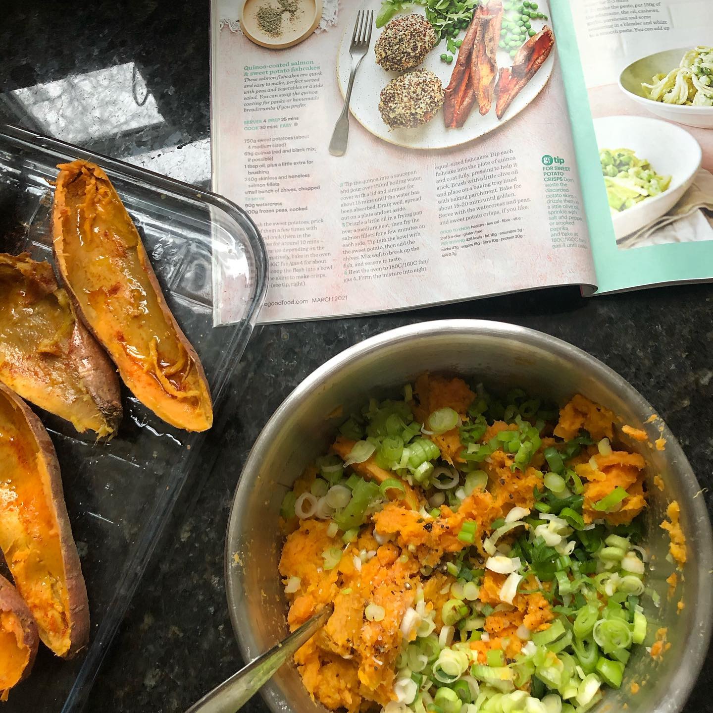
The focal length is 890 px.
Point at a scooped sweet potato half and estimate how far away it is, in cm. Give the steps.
Pixel: (125, 298)
Edges: (58, 167), (191, 430)
Span in the image = sqrt((191 - 58)^2 + (430 - 167)^2) = 295 px
True span ≈ 16.0 cm
Distance from the camera = focal length * true span / span in the image = 890 * 16.0 / 295 = 48.3 cm
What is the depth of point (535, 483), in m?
0.435
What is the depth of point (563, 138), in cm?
50.2
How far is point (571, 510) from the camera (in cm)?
43.0
